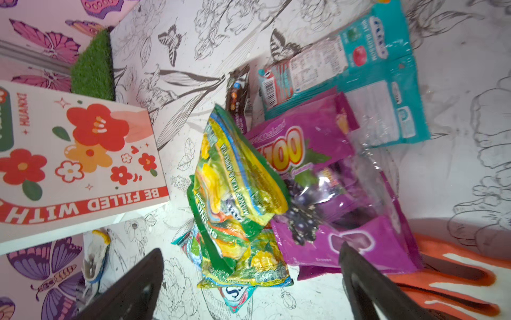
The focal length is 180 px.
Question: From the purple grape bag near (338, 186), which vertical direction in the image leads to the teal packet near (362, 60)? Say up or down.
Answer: up

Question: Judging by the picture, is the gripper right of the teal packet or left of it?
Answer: left

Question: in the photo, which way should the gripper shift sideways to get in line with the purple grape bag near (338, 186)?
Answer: right

